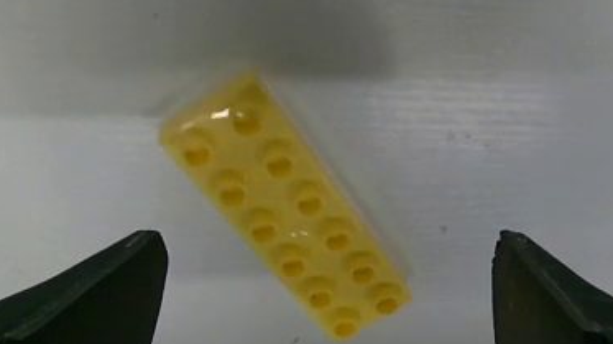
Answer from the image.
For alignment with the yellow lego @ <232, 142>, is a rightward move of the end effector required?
No.
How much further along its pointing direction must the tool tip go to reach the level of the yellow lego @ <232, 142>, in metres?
Around 0.038 metres.
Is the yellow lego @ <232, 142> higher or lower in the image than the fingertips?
Higher.
